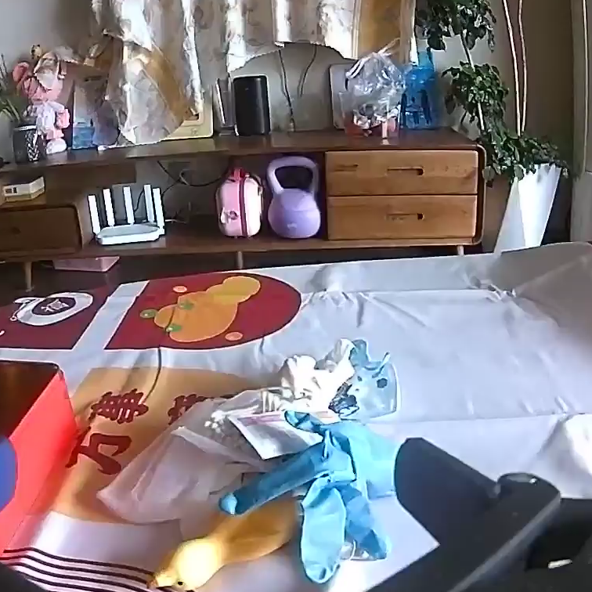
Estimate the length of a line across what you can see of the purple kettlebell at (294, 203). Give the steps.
Real span ≈ 26.7 cm
Opposite edges: (294, 156), (294, 238)
Span in the image = 238 - 156 = 82 px
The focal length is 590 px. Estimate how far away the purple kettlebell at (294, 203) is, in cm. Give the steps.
Distance = focal length · real span / span in the image = 590 · 26.7 / 82 = 192.1 cm
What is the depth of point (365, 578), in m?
0.321
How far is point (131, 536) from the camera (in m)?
0.379
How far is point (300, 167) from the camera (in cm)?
184.4
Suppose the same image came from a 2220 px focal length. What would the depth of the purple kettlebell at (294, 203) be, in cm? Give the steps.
Distance = focal length · real span / span in the image = 2220 · 26.7 / 82 = 722.9 cm
